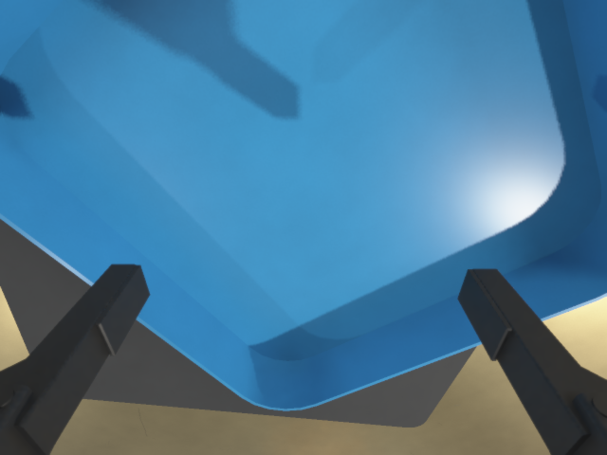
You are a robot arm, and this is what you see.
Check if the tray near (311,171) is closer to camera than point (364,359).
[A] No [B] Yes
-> B
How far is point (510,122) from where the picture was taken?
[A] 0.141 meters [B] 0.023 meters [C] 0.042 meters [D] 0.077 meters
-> A
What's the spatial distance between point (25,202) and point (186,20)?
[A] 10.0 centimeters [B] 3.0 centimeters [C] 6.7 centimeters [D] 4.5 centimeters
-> A
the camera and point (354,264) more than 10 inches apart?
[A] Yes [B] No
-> B
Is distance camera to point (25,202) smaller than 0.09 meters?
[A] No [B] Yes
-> A
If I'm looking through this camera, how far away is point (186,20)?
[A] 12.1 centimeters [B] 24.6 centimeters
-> A
